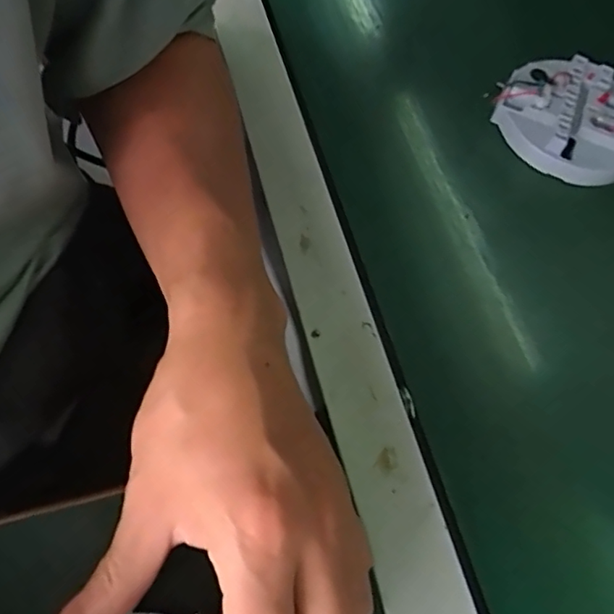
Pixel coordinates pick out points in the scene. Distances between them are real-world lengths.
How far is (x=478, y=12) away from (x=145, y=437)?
2.942ft

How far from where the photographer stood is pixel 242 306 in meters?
0.233

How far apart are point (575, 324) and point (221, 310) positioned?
2.273 feet

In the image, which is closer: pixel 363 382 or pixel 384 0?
pixel 363 382

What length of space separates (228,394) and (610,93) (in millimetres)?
355

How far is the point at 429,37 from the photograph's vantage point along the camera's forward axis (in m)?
1.054

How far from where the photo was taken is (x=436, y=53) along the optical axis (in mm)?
1054

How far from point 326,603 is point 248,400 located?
0.076 m

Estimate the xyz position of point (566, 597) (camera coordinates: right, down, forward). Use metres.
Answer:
(0.425, 0.477, 0.898)

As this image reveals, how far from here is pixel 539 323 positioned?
840 millimetres

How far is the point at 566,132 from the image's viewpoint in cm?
35.8

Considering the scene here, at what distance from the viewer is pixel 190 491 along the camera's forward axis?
19.8 cm

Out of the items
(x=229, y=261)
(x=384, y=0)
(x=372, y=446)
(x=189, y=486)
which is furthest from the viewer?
(x=384, y=0)

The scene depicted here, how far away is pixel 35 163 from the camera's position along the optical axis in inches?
9.64

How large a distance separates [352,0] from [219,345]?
1.210 m

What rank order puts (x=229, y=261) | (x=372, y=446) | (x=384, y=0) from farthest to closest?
(x=384, y=0) → (x=372, y=446) → (x=229, y=261)

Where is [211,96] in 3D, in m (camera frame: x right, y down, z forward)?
(-0.054, -0.118, 0.308)

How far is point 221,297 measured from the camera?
0.230 meters

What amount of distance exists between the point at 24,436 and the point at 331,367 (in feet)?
0.552

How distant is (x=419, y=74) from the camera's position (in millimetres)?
1138

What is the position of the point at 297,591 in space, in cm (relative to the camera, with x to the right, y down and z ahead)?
(-0.3, 9.8, 18.9)

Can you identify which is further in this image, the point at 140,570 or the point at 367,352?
the point at 367,352

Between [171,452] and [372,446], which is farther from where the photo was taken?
[372,446]
